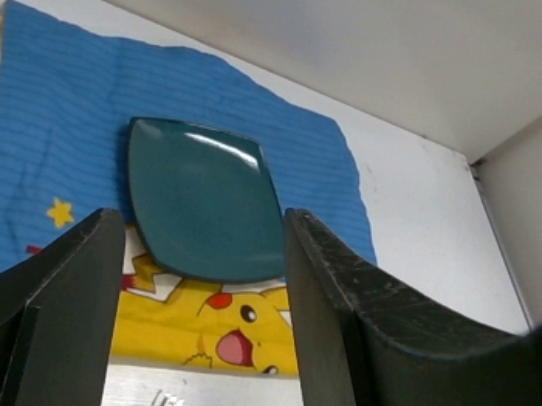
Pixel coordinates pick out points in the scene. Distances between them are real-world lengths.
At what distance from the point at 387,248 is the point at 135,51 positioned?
0.403 metres

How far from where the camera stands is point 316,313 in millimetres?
101

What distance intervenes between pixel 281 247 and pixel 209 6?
0.314m

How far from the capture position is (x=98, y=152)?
1.908ft

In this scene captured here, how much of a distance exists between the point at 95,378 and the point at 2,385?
0.052 m

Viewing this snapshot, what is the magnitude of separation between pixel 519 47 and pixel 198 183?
1.746 feet

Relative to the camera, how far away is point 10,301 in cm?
8.6

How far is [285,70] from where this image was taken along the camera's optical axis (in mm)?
849

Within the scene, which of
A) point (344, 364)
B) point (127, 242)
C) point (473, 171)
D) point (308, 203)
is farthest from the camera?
point (473, 171)

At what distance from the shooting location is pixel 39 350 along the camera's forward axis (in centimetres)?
8.3

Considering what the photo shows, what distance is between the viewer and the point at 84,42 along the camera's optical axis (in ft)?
2.034

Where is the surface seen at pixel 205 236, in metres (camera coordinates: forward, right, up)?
(0.599, -0.065, -0.032)

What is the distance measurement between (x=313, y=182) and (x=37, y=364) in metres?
0.679

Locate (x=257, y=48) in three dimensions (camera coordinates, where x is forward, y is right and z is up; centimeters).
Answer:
(80.7, -1.8, 20.8)

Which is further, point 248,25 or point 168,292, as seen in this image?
point 248,25

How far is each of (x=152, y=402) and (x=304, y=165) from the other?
1.172 ft

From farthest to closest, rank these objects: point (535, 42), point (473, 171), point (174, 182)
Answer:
point (473, 171)
point (535, 42)
point (174, 182)

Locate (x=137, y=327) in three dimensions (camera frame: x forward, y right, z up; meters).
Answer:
(0.506, -0.112, -0.103)

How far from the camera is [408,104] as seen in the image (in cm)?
95.0

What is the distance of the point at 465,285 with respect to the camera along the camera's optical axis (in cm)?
87.2

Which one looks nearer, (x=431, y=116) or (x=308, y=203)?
(x=308, y=203)

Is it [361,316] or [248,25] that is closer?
[361,316]

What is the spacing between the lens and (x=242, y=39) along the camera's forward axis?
78.9cm
